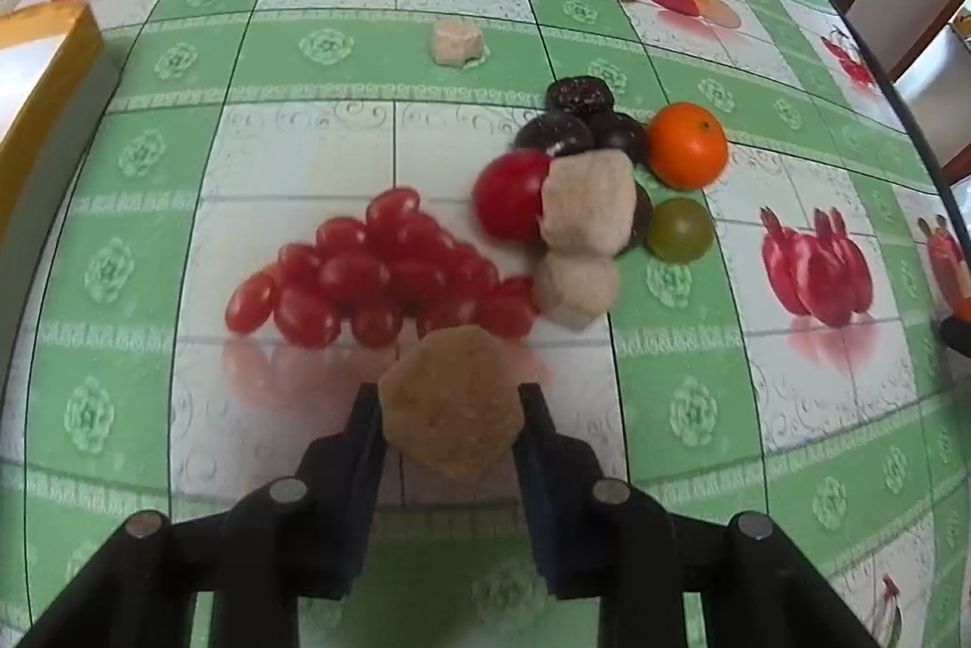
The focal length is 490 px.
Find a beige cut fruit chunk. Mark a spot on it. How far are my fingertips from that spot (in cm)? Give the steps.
Where the fingertips would meet: at (446, 398), depth ≈ 13.1 cm
Beige cut fruit chunk: at (575, 288), depth ≈ 13.3 cm
Ahead = object depth − fingertip depth = 13.3 − 13.1 = 0.2 cm
Right of the fingertips ≈ 3.6 cm
Down from the fingertips ≈ -3.0 cm
Total distance = √(ahead² + right² + down²) = √(0.2² + 3.6² + (-3.0)²) = 4.7 cm
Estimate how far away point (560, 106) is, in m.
0.173
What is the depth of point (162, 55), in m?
0.176
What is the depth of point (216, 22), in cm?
18.7
